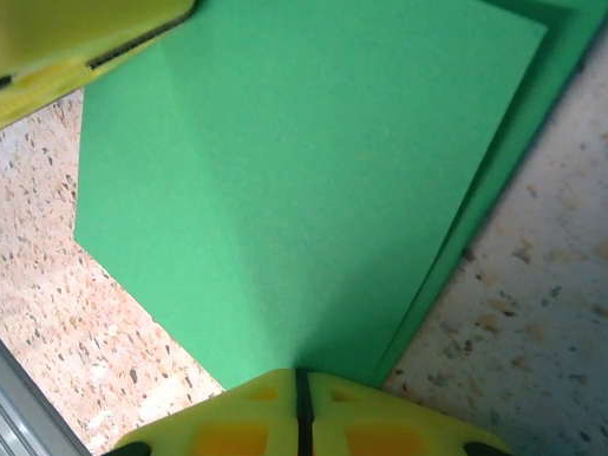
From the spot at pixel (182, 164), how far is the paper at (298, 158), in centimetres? 3.1 centimetres
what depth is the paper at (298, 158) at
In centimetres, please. 7.7 centimetres
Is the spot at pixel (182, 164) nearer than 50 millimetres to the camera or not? no
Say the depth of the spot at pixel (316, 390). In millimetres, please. 79 millimetres
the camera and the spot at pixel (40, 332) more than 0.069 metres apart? yes
